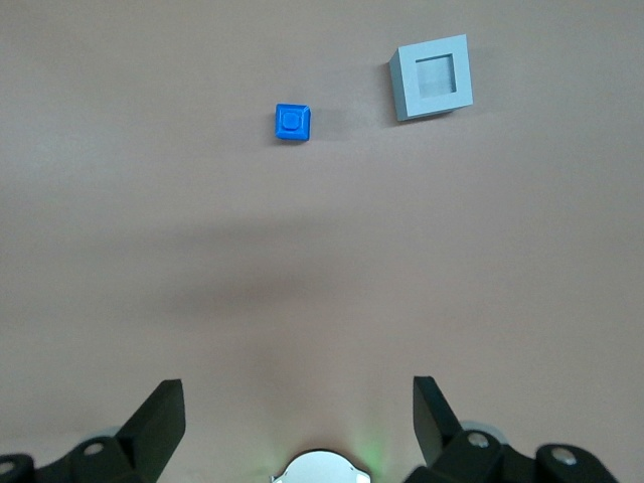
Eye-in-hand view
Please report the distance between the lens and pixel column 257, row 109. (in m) Pixel column 257, row 109 sits about 0.602 meters away.
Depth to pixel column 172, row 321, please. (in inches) It's 26.3 inches away.
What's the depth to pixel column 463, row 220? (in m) Maybe 0.636 meters.
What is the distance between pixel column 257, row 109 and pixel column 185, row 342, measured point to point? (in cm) roughly 41.3 centimeters
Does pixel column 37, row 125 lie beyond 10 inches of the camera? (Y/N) Y
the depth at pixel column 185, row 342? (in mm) It's roughly 675 millimeters from the lens.
